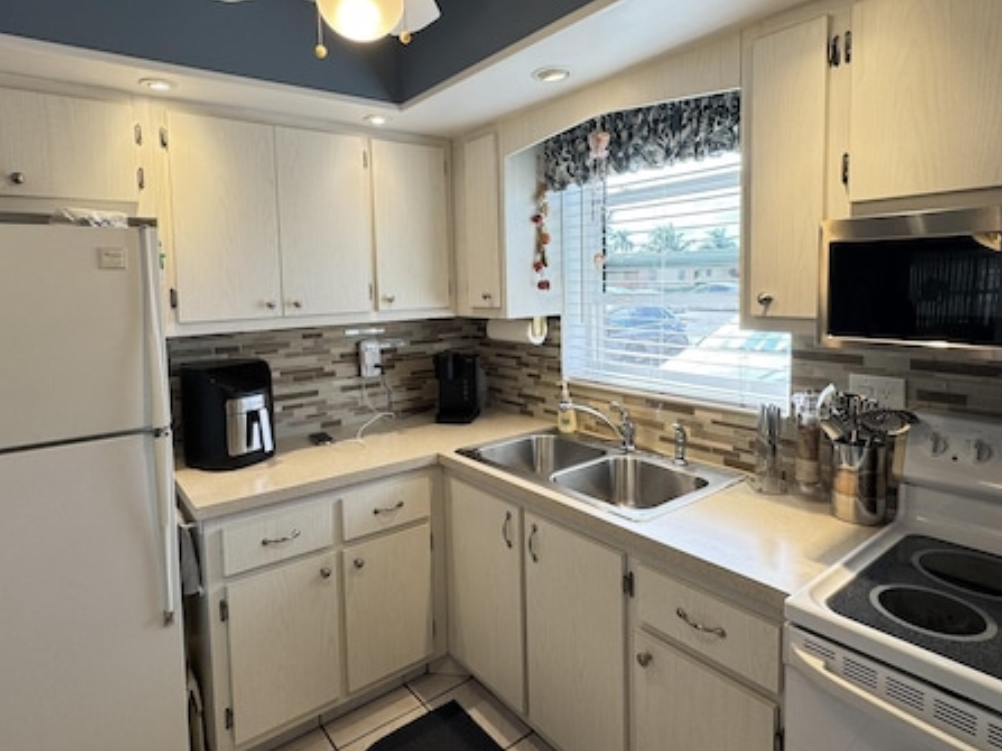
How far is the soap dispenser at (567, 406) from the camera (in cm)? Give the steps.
Edges: (565, 379), (565, 433)
Physical size ≈ 21.9 cm
Apparent size = 433 − 379 = 54 px
Focal length ≈ 590 px
Depth = focal length × physical size / apparent size = 590 × 21.9 / 54 = 239.3 cm
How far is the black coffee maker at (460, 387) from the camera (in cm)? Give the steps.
Edges: (459, 350), (459, 424)
Physical size ≈ 33.5 cm
Apparent size = 424 − 350 = 74 px
Depth = focal length × physical size / apparent size = 590 × 33.5 / 74 = 267.1 cm
